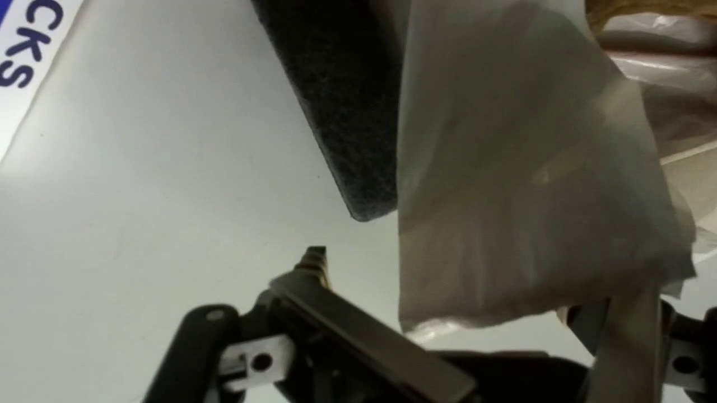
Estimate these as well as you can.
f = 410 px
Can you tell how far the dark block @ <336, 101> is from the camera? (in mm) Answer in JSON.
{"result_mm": 190}

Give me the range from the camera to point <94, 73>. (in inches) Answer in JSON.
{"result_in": 9.1}

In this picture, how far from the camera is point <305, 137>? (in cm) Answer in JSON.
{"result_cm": 22.4}

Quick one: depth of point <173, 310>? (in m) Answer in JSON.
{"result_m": 0.233}

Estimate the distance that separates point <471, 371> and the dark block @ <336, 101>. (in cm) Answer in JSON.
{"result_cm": 13.6}

